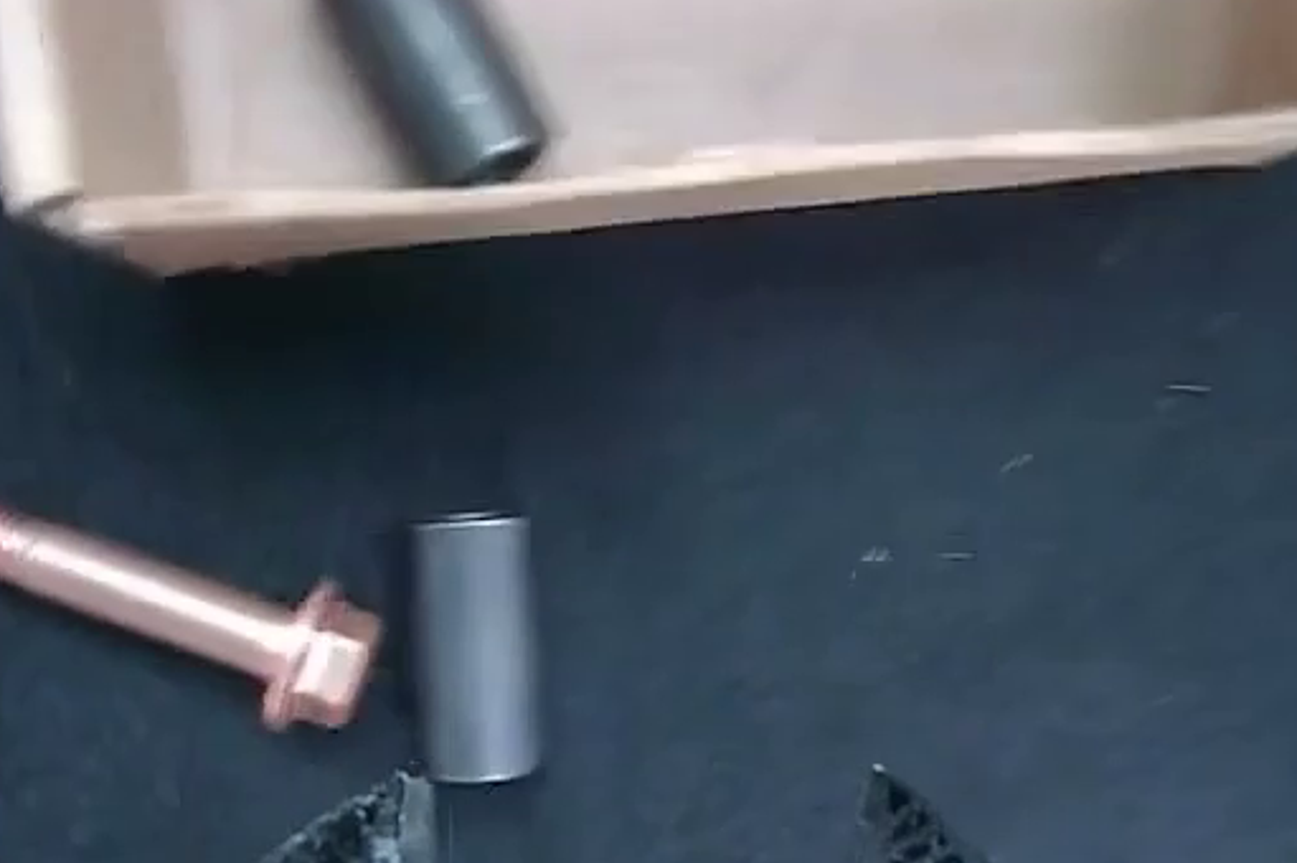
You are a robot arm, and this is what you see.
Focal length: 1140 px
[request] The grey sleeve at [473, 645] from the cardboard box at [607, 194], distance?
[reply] About 6.3 centimeters.
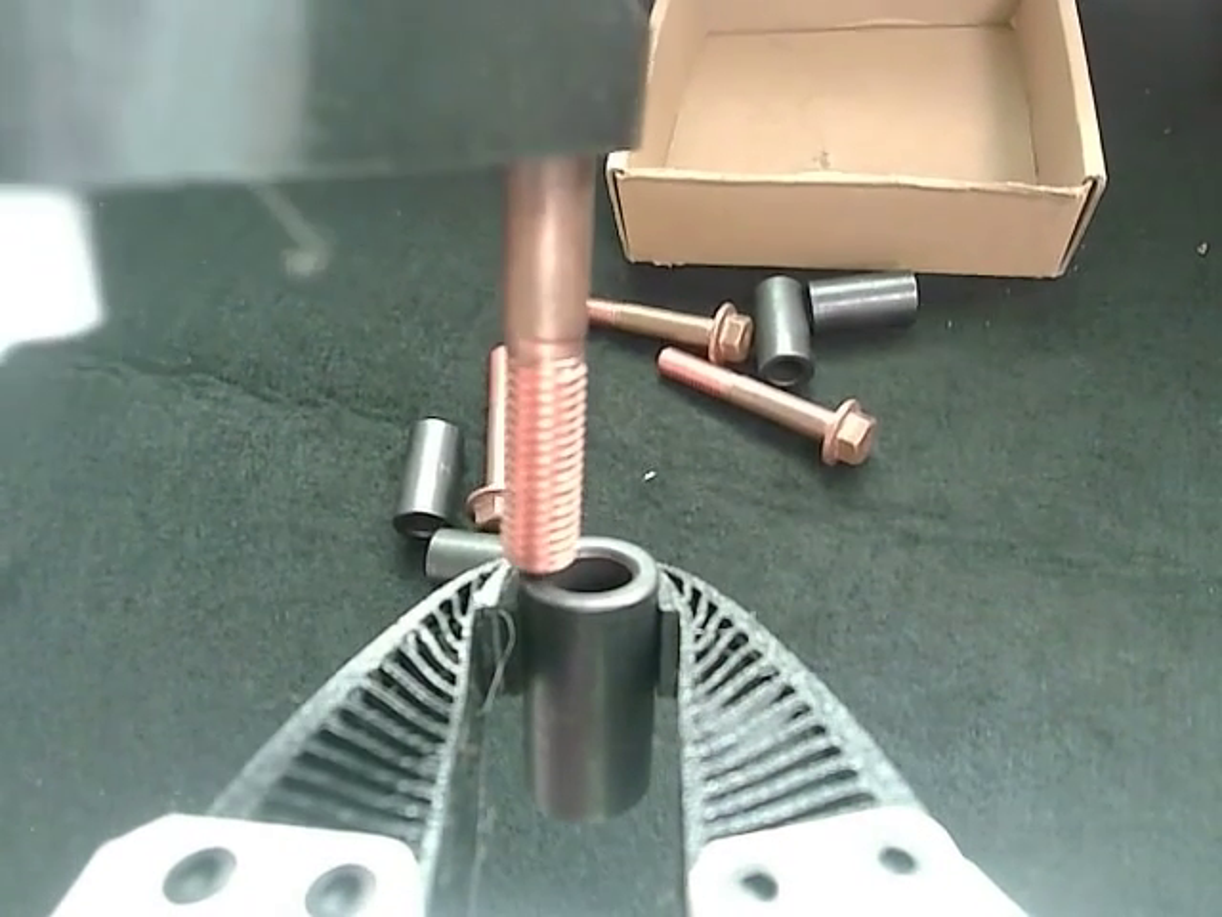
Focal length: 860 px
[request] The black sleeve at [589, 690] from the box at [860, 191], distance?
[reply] About 21.1 centimeters.
